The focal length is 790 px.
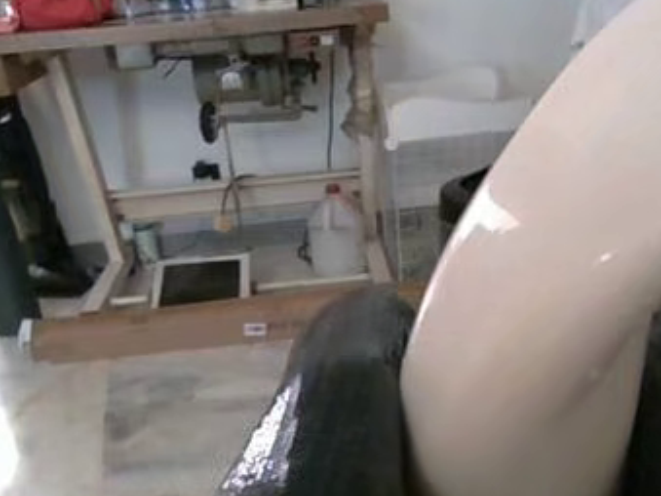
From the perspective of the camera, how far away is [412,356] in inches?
2.63

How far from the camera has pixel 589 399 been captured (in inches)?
2.34

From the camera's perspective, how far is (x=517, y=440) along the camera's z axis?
60mm

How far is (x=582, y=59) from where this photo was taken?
6.7 centimetres

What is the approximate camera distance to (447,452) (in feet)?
0.209

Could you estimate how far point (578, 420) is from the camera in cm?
6.0
